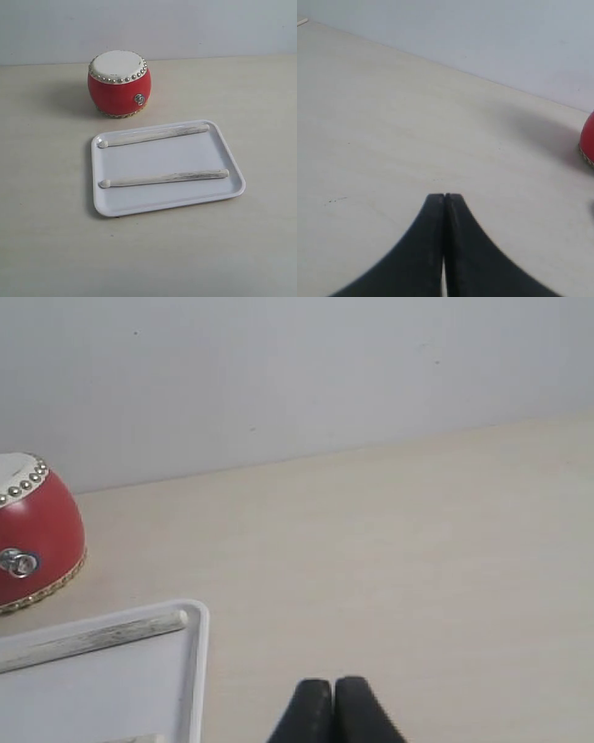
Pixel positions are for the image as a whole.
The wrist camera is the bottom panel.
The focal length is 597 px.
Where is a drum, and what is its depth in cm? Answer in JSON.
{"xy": [8, 539], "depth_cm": 47.8}
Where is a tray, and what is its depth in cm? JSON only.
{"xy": [187, 691], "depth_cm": 38.9}
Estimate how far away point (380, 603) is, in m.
0.43
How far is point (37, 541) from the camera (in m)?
0.49
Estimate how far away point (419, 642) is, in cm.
39.2
